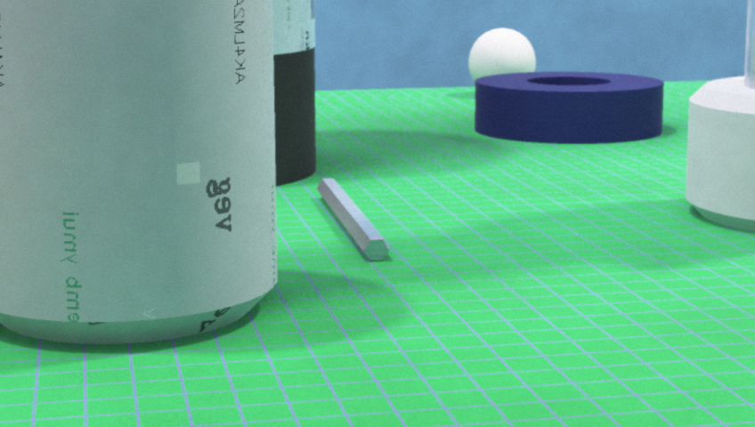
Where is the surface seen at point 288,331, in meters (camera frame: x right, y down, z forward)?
(-0.018, 0.023, 0.284)

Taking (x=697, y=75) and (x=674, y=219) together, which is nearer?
(x=674, y=219)

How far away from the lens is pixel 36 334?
27.8 centimetres

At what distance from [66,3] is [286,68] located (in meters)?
0.183

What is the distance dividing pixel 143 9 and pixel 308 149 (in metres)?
0.198

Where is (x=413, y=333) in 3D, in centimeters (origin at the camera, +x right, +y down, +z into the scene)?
(0.7, 2.3, 28.3)

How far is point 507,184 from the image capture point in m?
0.443

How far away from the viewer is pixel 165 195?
267 mm

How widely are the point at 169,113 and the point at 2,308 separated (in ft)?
0.165

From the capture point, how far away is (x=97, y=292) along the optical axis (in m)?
0.268

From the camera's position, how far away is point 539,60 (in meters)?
1.045

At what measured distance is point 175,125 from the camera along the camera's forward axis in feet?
0.872

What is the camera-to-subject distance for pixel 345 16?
3.317ft

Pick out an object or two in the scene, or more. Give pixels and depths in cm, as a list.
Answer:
- ball (501, 54): 65.2 cm

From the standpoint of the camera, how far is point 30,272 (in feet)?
0.885

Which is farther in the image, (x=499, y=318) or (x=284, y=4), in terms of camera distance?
(x=284, y=4)

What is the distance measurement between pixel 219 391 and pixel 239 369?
0.013m

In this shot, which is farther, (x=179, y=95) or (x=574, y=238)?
(x=574, y=238)
